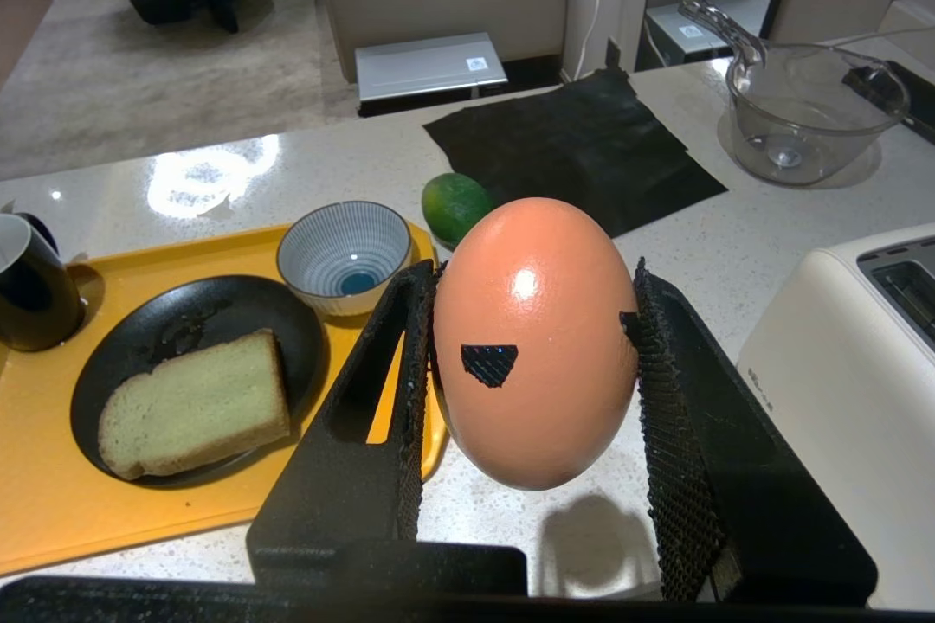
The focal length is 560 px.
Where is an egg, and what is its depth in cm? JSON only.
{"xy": [533, 295], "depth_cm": 9.5}
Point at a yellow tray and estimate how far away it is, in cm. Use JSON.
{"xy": [25, 509], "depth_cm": 40.9}
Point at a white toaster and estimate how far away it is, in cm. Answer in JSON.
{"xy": [887, 351], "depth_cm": 28.3}
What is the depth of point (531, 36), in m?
2.05
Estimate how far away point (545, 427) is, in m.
0.10
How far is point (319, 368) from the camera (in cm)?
45.5
